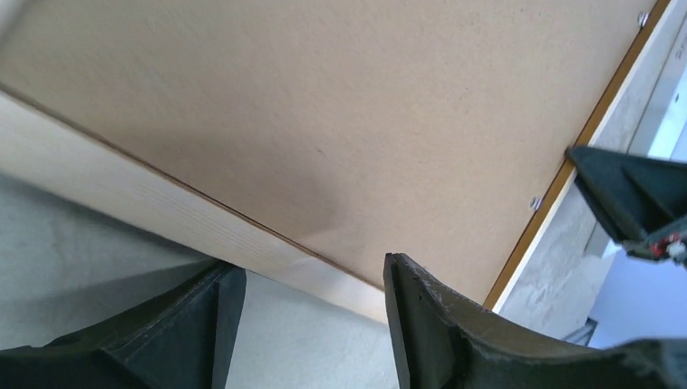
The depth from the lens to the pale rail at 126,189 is 0.110m.
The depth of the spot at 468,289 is 0.275m.
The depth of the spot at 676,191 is 0.276m.
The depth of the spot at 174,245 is 0.132m.
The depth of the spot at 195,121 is 0.116m.
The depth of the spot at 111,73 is 0.099m.
